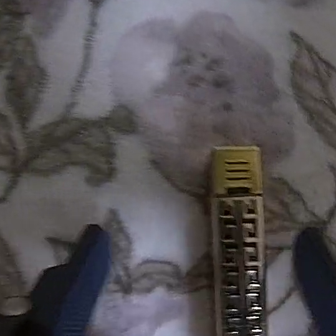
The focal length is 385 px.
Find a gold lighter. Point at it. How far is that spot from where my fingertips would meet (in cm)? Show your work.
Where the fingertips would meet: at (197, 230), depth: about 13.1 cm
Gold lighter: at (242, 272), depth: about 10.8 cm
Forward = object depth - fingertip depth = 10.8 - 13.1 = -2.3 cm
Right of the fingertips: about 1.3 cm
Down from the fingertips: about 0.8 cm
Distance = sqrt(forward^2 + right^2 + down^2) = sqrt((-2.3)^2 + 1.3^2 + 0.8^2) = 2.8 cm
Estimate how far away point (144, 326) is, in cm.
11.9
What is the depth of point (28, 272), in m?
0.119
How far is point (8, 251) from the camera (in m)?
0.120
